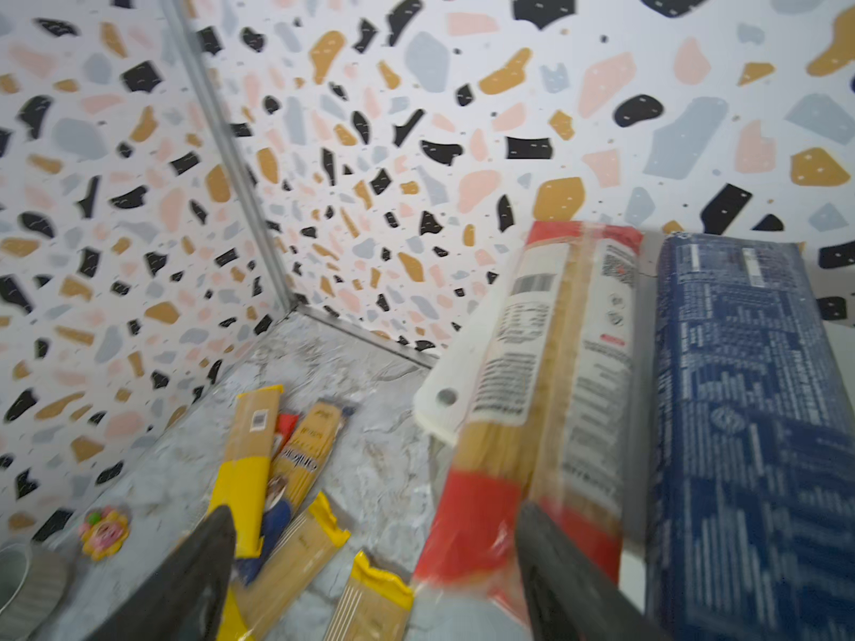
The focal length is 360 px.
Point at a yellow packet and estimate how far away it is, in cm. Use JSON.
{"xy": [240, 488], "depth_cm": 52.4}
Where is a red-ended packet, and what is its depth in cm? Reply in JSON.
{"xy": [539, 444], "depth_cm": 17.7}
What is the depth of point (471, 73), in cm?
40.2
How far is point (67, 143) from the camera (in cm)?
51.0
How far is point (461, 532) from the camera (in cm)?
16.2
